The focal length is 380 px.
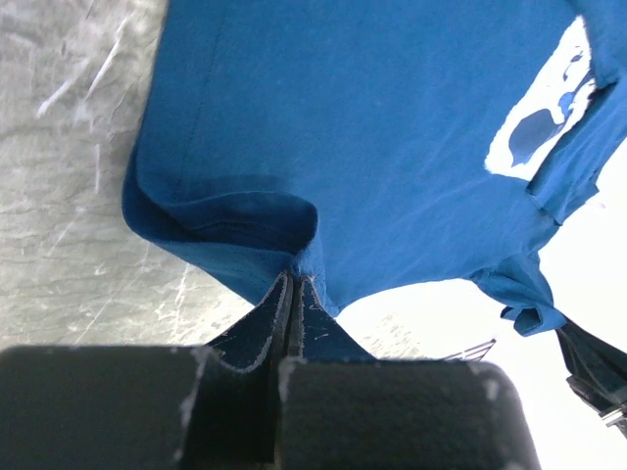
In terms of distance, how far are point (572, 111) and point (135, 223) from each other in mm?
386

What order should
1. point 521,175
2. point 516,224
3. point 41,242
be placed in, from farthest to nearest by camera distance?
point 516,224 > point 521,175 > point 41,242

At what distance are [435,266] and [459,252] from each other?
0.120 ft

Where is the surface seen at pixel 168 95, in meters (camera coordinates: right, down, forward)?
(-0.053, -0.052, 0.139)

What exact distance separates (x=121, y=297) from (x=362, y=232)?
0.511ft

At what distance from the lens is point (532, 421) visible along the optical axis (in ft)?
2.703

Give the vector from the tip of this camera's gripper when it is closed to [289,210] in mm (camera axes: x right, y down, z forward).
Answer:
(-5, -31, 39)

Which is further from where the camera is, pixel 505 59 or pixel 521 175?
pixel 521 175

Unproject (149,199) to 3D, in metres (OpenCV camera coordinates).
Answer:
(-0.067, -0.016, 0.158)

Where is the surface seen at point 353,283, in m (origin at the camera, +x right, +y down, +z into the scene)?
(0.032, 0.036, 0.302)

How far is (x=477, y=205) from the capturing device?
35.5 cm

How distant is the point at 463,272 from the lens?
42.4 centimetres

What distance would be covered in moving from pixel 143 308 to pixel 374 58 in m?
0.170

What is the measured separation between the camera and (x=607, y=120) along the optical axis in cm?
42.1

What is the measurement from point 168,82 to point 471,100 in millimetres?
198

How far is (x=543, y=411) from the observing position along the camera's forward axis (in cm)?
81.2

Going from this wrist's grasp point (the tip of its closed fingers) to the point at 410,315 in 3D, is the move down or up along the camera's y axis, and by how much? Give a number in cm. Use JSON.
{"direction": "down", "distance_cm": 7.2}

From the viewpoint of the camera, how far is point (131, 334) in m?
0.202

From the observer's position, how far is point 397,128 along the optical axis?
0.735 ft

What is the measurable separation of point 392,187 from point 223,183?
12.4 cm

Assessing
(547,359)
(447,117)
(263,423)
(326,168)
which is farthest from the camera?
(547,359)

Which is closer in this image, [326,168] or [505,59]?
[326,168]

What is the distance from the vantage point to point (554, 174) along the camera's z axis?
41.5 cm

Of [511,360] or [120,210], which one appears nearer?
[120,210]

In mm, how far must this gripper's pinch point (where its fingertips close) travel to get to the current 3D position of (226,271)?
41

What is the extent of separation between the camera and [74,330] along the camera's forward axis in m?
0.180

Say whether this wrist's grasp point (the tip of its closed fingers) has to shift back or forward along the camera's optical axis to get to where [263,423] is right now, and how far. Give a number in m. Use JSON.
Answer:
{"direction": "back", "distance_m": 0.093}
